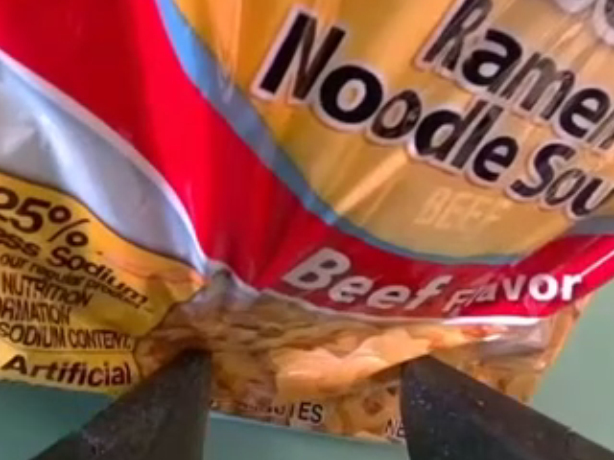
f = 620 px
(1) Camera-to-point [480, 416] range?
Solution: 8.0 cm.
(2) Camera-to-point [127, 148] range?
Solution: 7.9 cm.
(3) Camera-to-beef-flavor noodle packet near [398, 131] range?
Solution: 6.8 cm.
